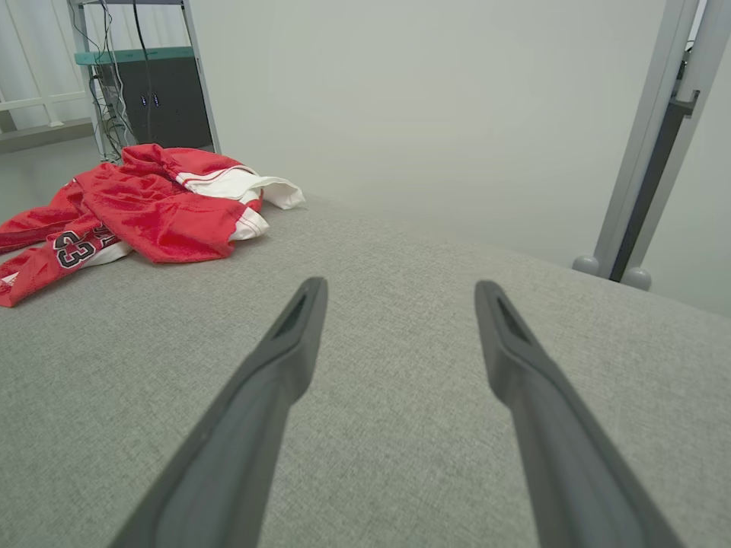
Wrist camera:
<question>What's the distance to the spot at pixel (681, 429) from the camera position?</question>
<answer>The spot at pixel (681, 429) sits 17.8 cm from the camera.</answer>
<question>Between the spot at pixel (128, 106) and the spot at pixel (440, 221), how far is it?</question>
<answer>The real-world distance between the spot at pixel (440, 221) and the spot at pixel (128, 106) is approximately 177.3 cm.</answer>
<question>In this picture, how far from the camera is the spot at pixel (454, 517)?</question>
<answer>Looking through the camera, the spot at pixel (454, 517) is about 15.4 cm away.</answer>
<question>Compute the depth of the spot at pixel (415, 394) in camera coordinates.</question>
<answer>The depth of the spot at pixel (415, 394) is 21.0 cm.</answer>
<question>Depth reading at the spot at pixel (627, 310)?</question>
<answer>Looking through the camera, the spot at pixel (627, 310) is about 27.5 cm away.</answer>
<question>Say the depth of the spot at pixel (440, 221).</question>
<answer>The distance from the camera to the spot at pixel (440, 221) is 72.9 cm.</answer>
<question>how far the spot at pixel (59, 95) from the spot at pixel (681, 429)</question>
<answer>The spot at pixel (59, 95) and the spot at pixel (681, 429) are 327.4 cm apart.</answer>
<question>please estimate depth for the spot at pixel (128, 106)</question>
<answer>The depth of the spot at pixel (128, 106) is 179.6 cm.</answer>
